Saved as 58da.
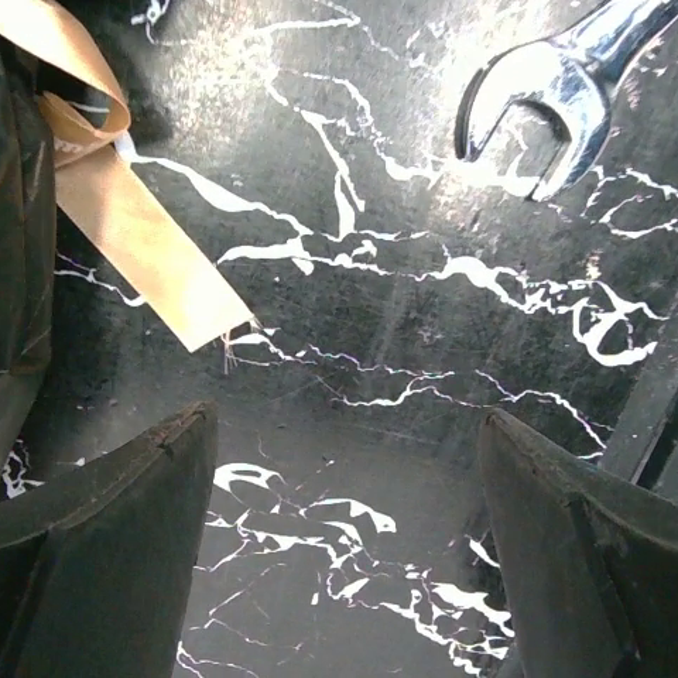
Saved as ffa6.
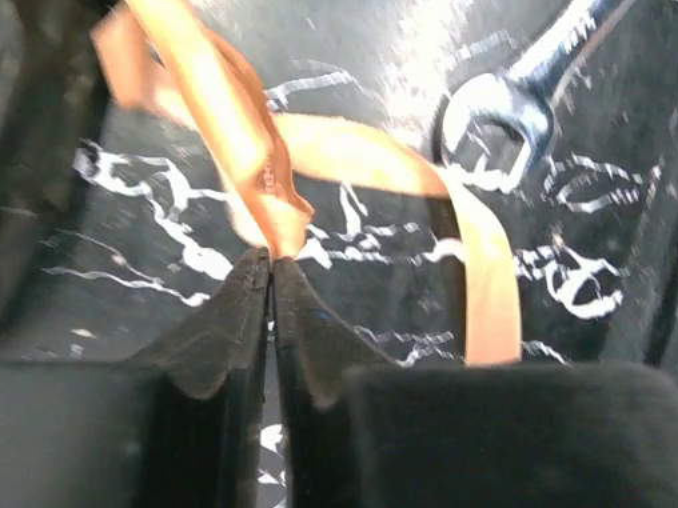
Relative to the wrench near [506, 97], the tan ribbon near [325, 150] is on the left in the image.
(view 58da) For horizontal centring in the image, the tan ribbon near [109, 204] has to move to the right.
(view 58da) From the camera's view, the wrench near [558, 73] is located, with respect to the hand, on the right.
